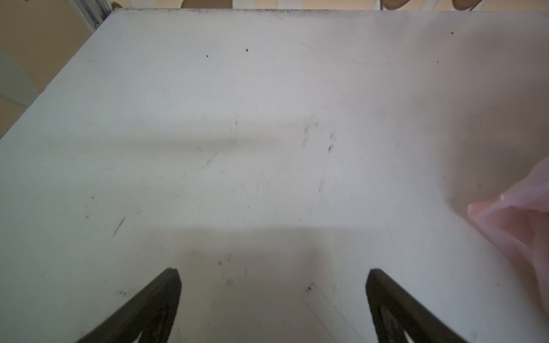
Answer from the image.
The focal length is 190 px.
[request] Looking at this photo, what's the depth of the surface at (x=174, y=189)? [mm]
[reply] 158 millimeters.
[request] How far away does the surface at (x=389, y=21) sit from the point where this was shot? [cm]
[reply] 30.8 centimeters.
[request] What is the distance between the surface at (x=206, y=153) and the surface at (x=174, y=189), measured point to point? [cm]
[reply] 4.0 centimeters.
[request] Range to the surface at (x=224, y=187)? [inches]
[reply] 6.3 inches.
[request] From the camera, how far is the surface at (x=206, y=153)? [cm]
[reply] 17.6 centimeters.
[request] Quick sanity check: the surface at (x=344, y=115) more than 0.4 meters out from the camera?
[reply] No.
